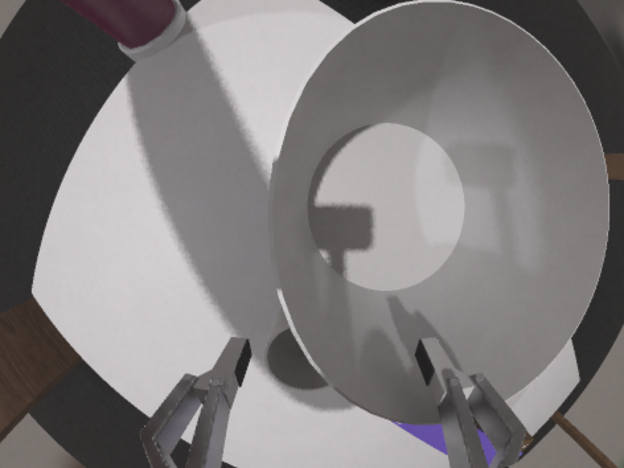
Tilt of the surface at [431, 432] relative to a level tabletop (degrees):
38
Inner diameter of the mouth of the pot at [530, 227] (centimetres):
20
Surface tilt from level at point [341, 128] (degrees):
80
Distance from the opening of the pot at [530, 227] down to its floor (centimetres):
17
